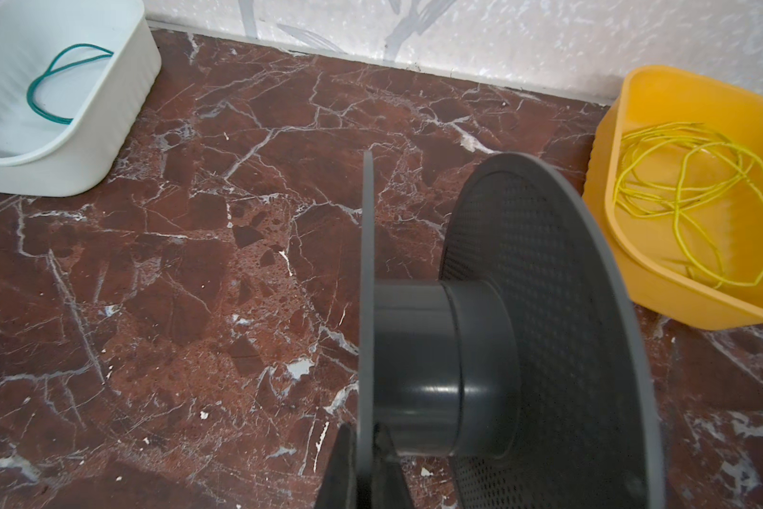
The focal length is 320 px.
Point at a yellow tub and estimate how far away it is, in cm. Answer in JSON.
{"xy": [664, 94], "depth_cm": 34.9}
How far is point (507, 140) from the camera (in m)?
0.378
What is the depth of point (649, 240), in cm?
32.1
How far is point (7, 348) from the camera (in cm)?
26.6
